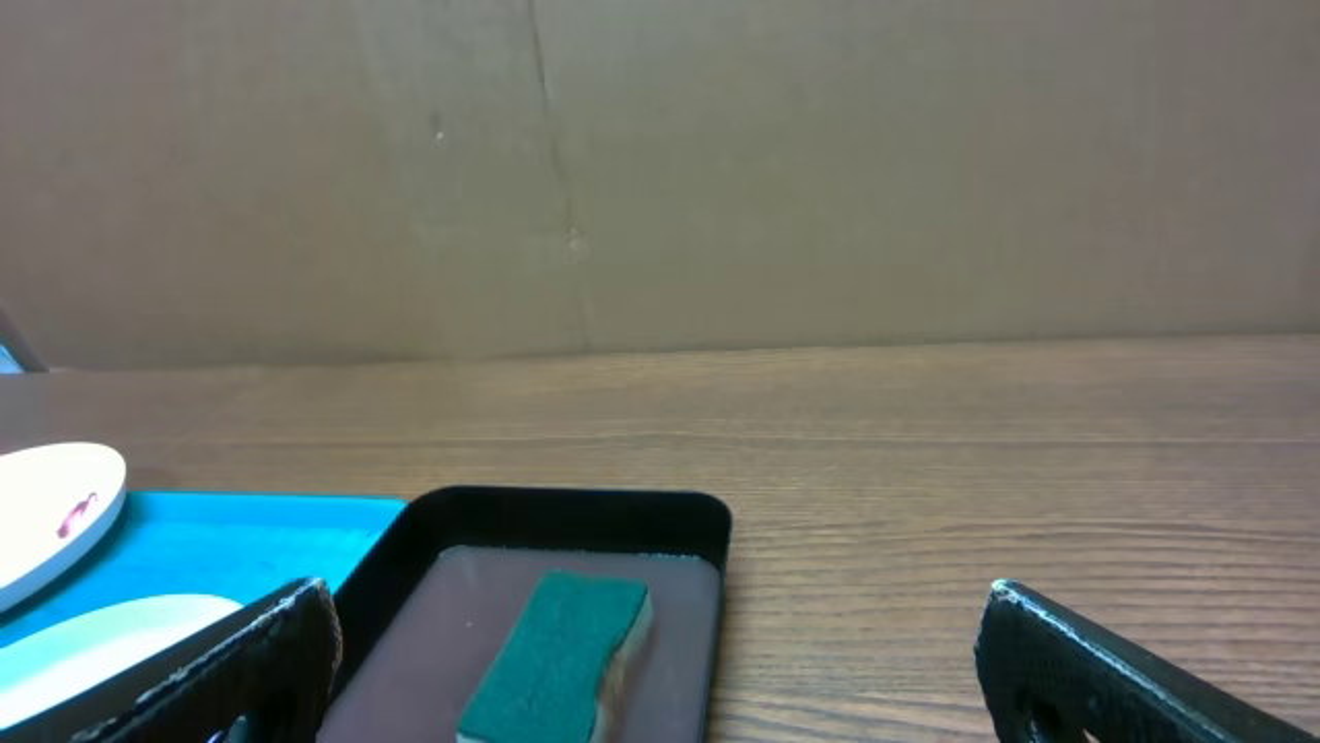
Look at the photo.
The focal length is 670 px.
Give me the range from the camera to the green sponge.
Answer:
approximately 27.4 cm
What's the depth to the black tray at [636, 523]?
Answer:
approximately 37.4 cm
